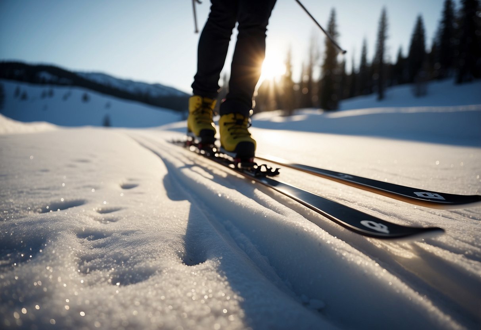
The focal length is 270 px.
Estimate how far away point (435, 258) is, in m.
0.675
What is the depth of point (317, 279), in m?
0.665
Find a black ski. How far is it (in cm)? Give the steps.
Pixel: (324, 203)
Endpoints: (178, 144), (441, 232)
Size in pixels = √((441 − 178)² + (232 − 144)²) = 277 px
Real size ≈ 84.6 cm
Depth = focal length × real size ÷ size in pixels = 270 × 84.6 ÷ 277 = 82.5 cm
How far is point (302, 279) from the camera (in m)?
0.679
